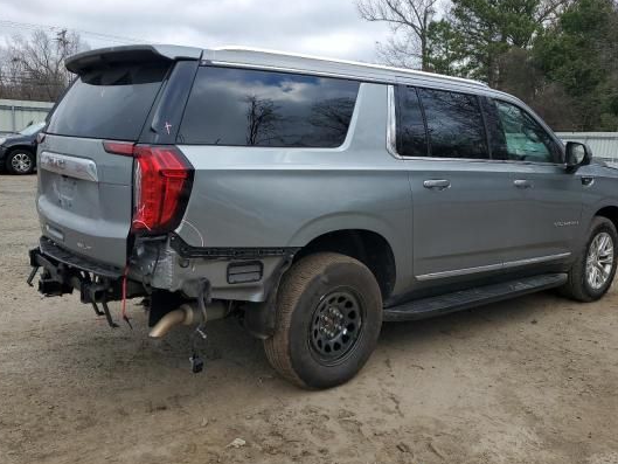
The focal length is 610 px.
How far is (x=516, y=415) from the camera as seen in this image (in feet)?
12.0

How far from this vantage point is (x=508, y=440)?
3.38 metres

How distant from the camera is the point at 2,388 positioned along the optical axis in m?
3.83

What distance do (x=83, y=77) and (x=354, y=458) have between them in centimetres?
295

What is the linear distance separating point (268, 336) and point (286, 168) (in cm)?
100

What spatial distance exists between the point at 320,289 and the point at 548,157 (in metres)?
2.83

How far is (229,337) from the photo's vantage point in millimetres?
4794

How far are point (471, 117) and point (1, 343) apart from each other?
3.96m

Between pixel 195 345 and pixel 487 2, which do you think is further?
pixel 487 2

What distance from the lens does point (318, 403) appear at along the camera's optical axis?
373cm

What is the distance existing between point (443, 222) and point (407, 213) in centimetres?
39

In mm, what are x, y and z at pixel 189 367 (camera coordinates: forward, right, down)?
(4245, -826, 940)

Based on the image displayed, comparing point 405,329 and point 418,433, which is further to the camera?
point 405,329

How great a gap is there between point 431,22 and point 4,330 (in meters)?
36.6

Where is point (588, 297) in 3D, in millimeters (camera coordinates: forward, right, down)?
(5939, 2753, 645)

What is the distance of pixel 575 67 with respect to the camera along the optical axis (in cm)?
3010

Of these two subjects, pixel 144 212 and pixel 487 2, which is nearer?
pixel 144 212

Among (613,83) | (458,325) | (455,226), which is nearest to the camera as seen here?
(455,226)

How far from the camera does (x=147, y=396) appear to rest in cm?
379

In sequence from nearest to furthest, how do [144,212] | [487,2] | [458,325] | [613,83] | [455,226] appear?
[144,212]
[455,226]
[458,325]
[613,83]
[487,2]

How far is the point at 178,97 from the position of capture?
3238mm

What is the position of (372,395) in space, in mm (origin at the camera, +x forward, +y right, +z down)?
(3859, 401, 1036)

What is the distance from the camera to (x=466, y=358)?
178 inches
